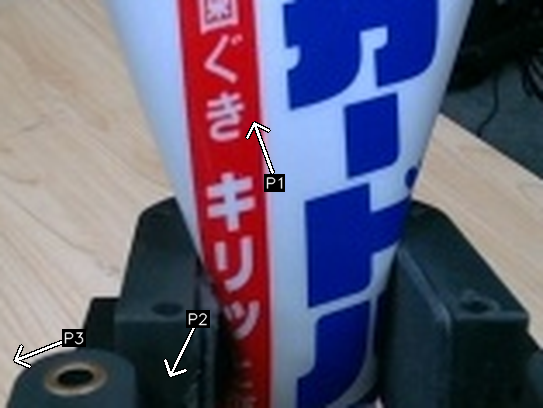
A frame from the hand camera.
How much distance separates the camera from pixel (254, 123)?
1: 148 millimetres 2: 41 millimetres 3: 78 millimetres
3

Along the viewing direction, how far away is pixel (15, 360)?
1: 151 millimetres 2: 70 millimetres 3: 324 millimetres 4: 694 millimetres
3

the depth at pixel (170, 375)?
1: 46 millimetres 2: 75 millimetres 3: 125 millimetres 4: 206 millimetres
2

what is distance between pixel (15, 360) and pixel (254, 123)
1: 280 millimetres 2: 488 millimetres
1

